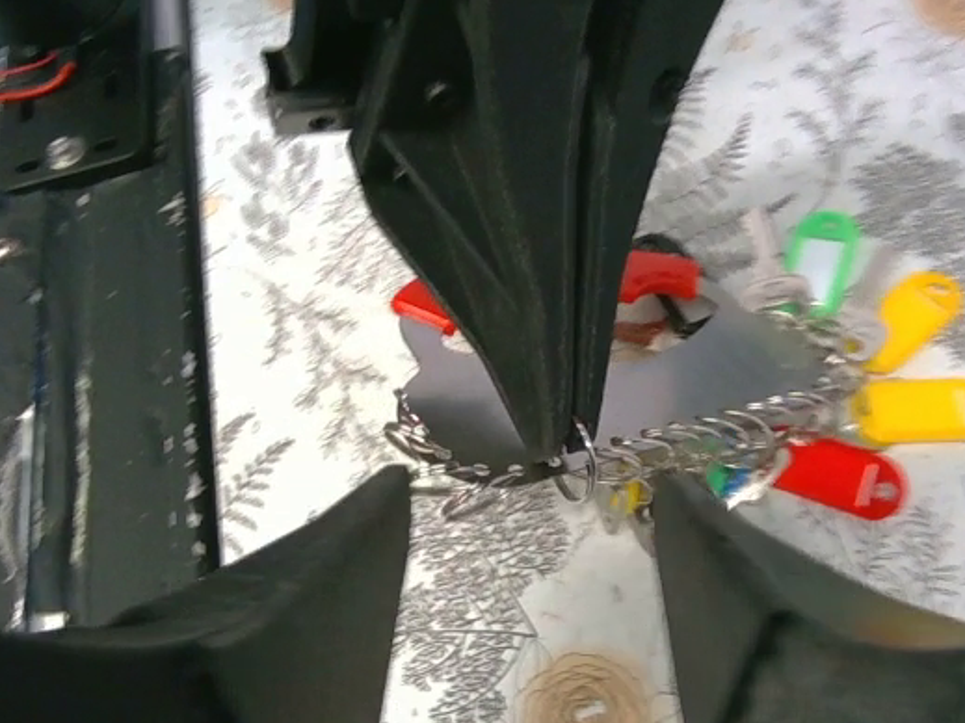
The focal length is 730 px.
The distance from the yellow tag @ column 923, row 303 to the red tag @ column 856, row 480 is 6.2 cm.
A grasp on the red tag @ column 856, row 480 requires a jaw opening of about 2.1 cm.
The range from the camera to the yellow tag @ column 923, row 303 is 23.3 cm.
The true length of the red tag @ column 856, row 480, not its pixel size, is 3.9 cm.
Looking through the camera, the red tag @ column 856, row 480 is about 22.4 cm away.
